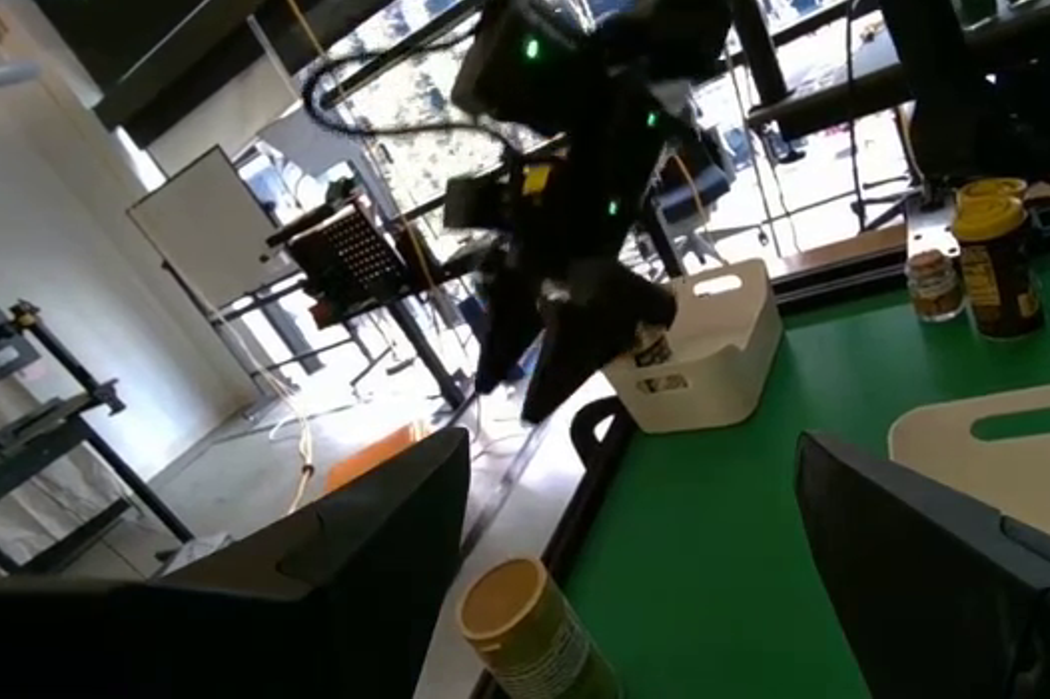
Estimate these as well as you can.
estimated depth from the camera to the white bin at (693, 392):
0.592 m
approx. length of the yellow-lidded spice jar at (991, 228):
0.113 m
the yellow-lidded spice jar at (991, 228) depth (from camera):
0.489 m
